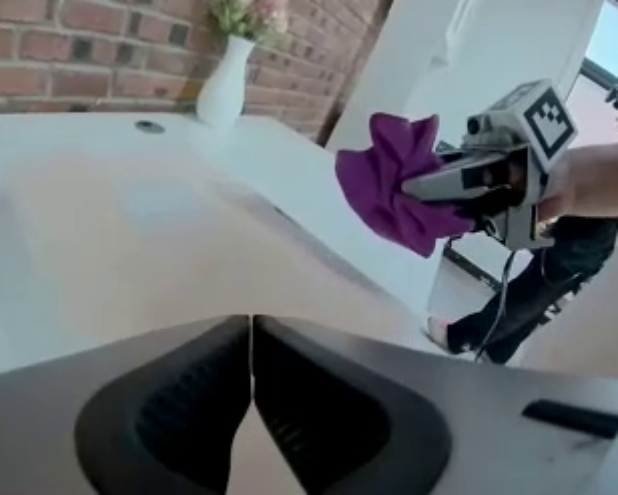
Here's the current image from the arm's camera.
**Question:** Say which is more distant from the camera: the cloth at (390, 189) or the spot at (472, 91).
a) the cloth at (390, 189)
b) the spot at (472, 91)
**Answer:** b) the spot at (472, 91)

**Question:** Depth estimate for the spot at (342, 91), please.
a) 135.2 cm
b) 231.2 cm
c) 79.0 cm
**Answer:** a) 135.2 cm

**Question:** Looking at this photo, would you say the spot at (344, 97) is nearer to the camera than the spot at (7, 49)?
a) Yes
b) No
**Answer:** b) No

**Question:** which one closer to camera, the spot at (229, 129) or the spot at (382, 71)?
a) the spot at (382, 71)
b) the spot at (229, 129)
**Answer:** b) the spot at (229, 129)

